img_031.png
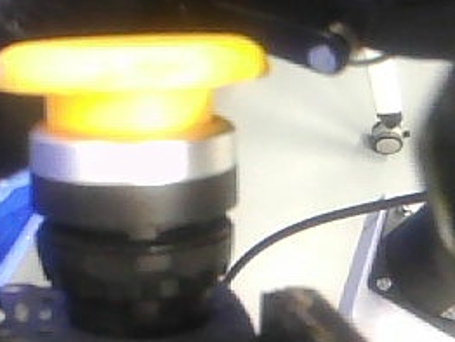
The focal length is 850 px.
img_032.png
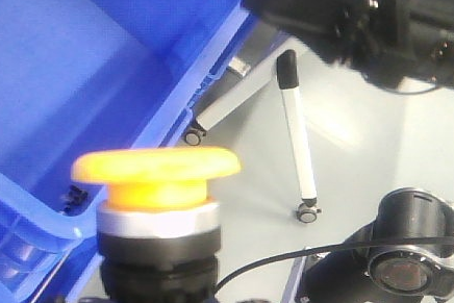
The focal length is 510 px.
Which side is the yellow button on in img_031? left
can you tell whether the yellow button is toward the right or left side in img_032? left
